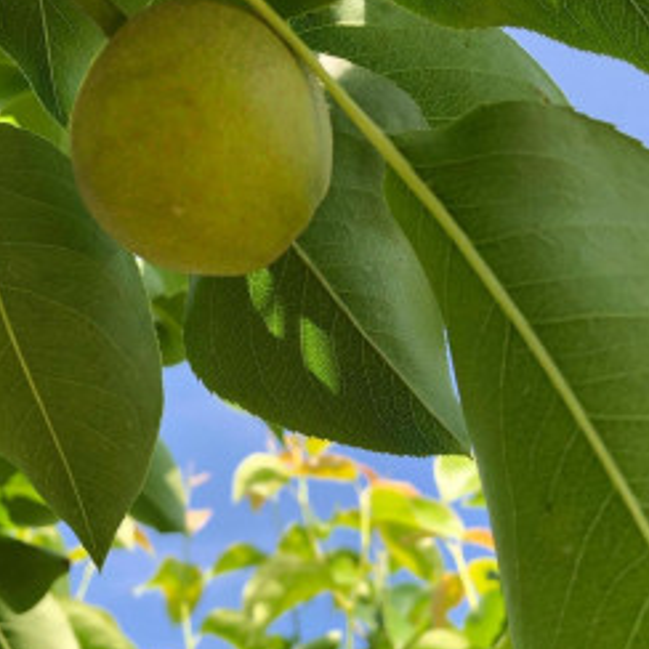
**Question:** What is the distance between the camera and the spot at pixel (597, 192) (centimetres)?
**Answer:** It's 38 cm away.

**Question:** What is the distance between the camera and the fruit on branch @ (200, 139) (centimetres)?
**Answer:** It's 37 cm away.

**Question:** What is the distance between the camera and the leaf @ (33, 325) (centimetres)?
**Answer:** It's 45 cm away.

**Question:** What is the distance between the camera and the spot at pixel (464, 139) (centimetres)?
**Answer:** It's 39 cm away.

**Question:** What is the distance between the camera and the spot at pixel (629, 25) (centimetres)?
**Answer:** It's 44 cm away.

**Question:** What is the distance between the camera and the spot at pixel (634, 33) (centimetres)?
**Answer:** It's 44 cm away.

